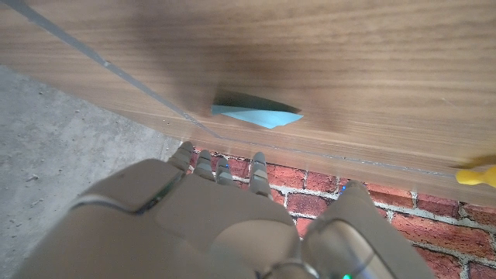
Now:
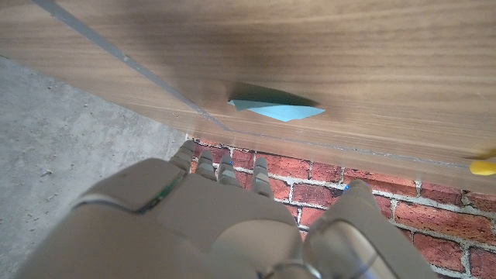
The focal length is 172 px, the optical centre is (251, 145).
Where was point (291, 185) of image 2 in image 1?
[285, 195]
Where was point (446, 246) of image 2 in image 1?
[444, 260]
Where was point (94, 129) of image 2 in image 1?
[85, 135]
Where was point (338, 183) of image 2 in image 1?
[333, 193]
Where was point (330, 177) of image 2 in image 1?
[325, 187]
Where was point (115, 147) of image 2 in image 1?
[106, 153]
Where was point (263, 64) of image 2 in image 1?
[234, 69]
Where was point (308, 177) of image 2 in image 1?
[303, 187]
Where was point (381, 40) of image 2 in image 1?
[337, 44]
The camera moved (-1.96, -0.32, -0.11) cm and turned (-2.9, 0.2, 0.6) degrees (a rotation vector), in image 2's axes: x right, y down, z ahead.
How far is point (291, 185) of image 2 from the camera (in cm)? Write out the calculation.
Same point in image 1: (285, 195)
Lens distortion: small
With the camera's turn undone = (285, 195) rotated by (2.9, -0.2, -0.6) degrees = (284, 185)
Disparity in x = 284 - 291 = -7 px, too small to triangulate
Depth by eye ≈ 56.1 cm
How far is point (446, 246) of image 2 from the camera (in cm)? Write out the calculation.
Same point in image 1: (444, 260)
Lens distortion: small, but non-square pixels can throw off triangulation
Depth by eye ≈ 41.1 cm
